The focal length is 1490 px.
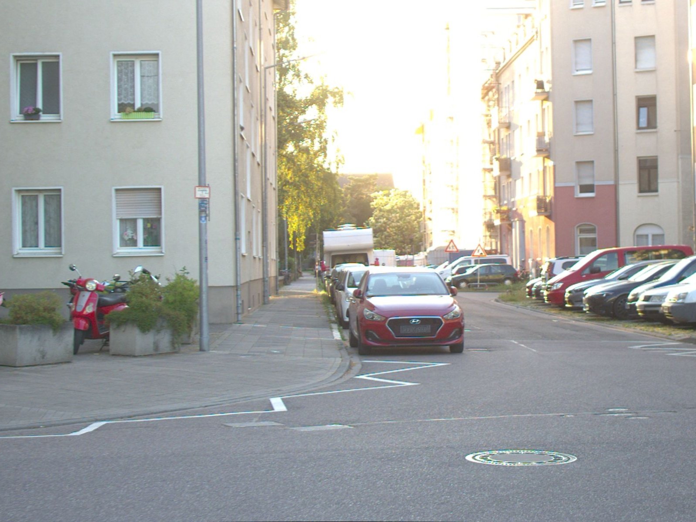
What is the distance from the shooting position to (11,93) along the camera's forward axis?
3434cm

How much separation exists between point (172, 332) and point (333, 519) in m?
14.6

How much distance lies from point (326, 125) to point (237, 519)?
225 feet

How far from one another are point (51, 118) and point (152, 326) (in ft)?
43.1

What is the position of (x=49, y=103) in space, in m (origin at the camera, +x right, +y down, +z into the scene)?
(-6.94, -3.63, 34.61)

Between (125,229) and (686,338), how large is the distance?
12.8 m

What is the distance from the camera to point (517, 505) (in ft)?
30.1

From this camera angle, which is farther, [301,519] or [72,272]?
[72,272]

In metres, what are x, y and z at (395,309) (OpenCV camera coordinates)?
(0.80, 0.81, 25.02)

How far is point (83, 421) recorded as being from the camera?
16366 mm

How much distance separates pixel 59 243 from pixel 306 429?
20.9 meters

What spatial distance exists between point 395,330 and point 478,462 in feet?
44.5

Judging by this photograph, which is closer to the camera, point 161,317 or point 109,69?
point 161,317

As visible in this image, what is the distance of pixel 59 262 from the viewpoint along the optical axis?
34585 millimetres

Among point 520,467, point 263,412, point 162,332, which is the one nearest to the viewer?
point 520,467

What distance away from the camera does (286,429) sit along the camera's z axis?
15.0 meters

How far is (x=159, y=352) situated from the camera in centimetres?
2301

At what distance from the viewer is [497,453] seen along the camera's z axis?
1159 centimetres

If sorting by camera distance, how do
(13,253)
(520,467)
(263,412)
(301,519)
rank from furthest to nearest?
(13,253) → (263,412) → (520,467) → (301,519)

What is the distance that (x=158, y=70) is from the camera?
114 feet

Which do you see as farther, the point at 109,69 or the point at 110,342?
the point at 109,69

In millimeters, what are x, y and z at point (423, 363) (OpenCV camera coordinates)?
(1271, 1701, 25027)

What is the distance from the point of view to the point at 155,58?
113 feet
